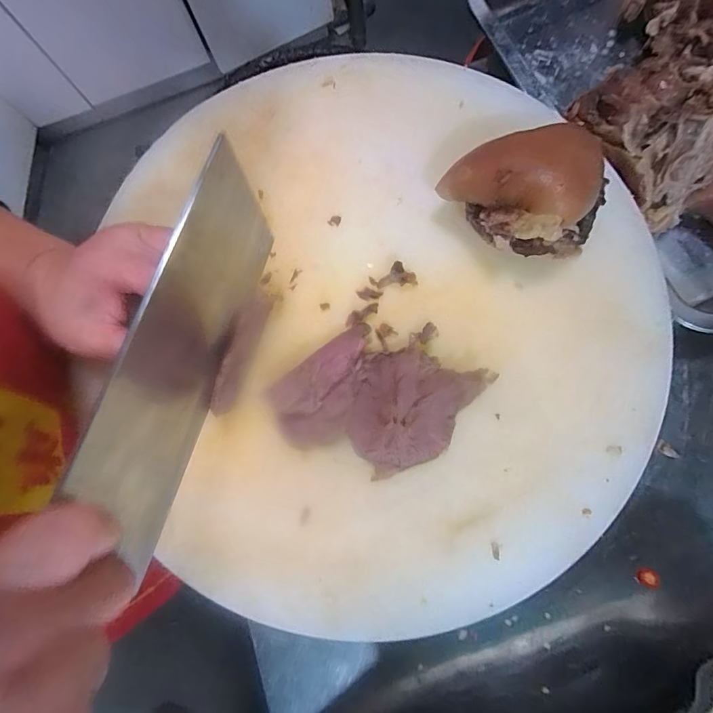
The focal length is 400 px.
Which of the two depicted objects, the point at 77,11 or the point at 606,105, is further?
the point at 77,11

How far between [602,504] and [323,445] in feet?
0.534

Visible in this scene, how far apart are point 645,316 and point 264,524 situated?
0.859ft

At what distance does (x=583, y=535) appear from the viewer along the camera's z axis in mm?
229

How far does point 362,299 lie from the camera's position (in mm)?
259

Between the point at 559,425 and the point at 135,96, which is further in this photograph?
the point at 135,96

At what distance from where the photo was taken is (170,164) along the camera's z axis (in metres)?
0.288

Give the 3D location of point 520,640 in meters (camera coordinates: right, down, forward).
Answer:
(0.117, 0.202, 0.287)

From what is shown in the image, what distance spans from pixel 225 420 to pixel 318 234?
136 millimetres

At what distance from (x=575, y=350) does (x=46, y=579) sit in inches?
10.54

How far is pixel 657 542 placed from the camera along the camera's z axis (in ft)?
0.967

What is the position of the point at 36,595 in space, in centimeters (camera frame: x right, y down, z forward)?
(-9.2, 6.9, 11.6)

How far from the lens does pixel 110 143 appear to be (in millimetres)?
1373

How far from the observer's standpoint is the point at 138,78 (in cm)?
123.6

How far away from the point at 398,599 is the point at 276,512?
3.31 inches

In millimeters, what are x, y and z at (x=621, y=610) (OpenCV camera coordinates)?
(189, 181, 287)

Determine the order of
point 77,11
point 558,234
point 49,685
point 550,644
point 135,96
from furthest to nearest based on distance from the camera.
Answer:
1. point 135,96
2. point 77,11
3. point 550,644
4. point 558,234
5. point 49,685

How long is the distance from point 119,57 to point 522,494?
61.12 inches

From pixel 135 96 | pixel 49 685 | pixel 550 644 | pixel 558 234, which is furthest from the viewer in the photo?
pixel 135 96

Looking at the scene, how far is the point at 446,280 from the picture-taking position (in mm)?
263

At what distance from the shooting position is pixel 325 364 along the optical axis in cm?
23.7

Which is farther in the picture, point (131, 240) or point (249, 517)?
point (249, 517)

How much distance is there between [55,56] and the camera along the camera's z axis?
3.681ft
